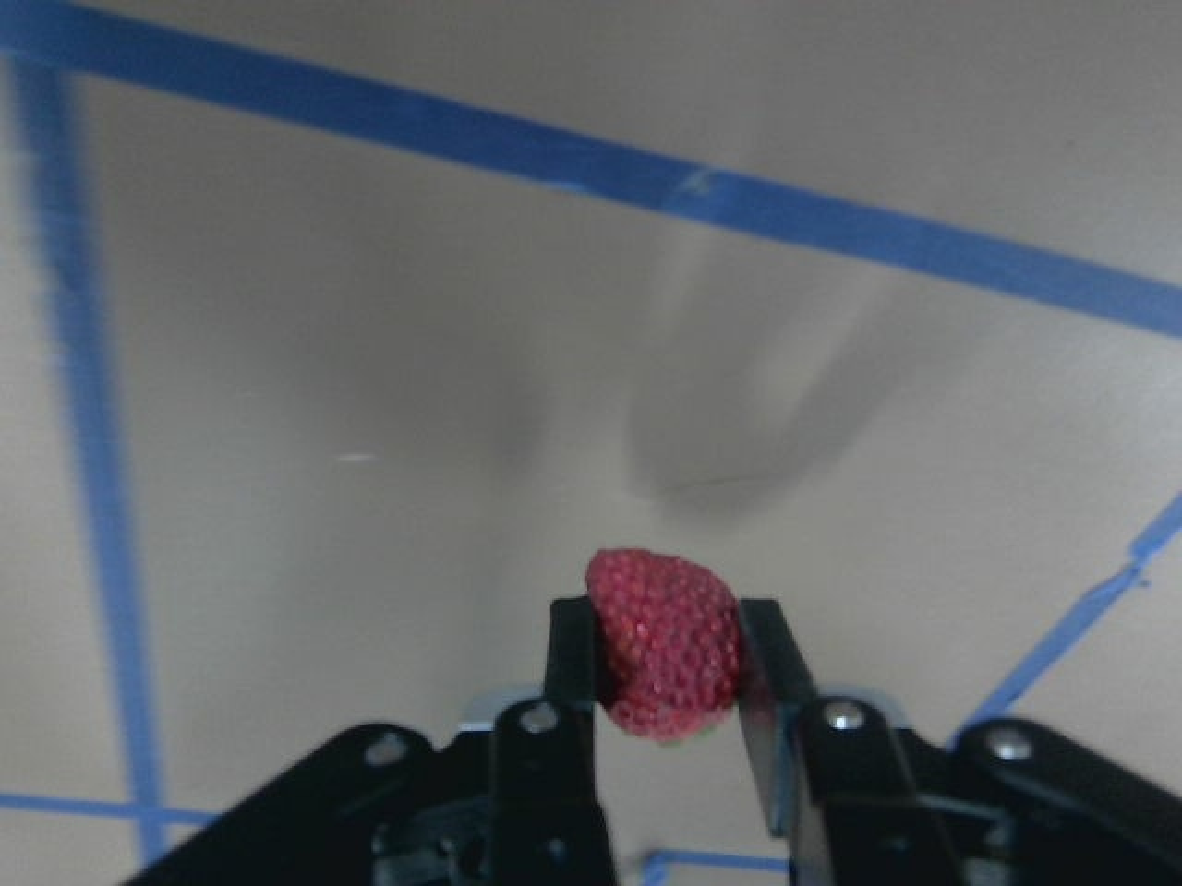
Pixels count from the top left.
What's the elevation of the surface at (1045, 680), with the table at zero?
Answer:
~0.0 inches
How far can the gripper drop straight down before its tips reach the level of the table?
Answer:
~1.3 inches
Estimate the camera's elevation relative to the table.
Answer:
~5.0 inches
